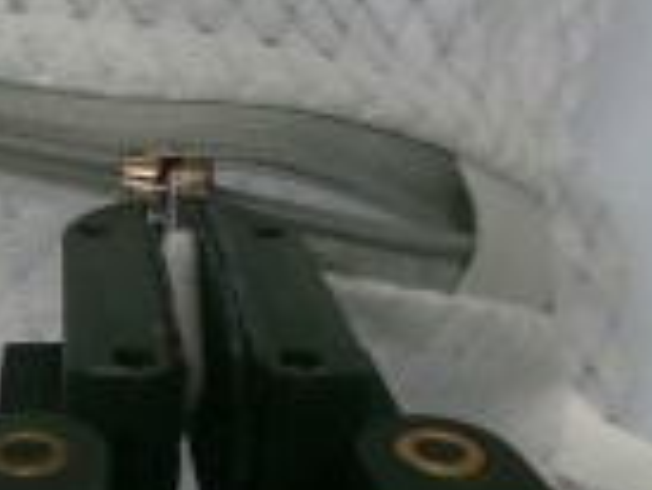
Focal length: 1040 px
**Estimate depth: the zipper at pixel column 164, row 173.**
11.7 cm.

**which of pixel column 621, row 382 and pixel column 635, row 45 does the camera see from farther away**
Pixel column 635, row 45.

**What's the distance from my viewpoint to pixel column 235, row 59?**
11.5 cm.

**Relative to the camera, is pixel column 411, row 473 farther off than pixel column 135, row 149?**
No.

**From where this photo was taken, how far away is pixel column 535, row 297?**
12.2 cm.

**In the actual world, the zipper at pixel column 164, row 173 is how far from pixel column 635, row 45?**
9.7 cm.

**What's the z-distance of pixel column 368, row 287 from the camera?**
11.9 cm.

